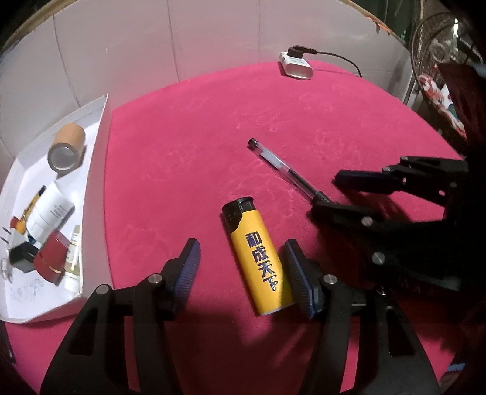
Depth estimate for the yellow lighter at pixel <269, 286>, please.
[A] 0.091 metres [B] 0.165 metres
A
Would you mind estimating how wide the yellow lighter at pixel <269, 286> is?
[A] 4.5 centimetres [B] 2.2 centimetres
B
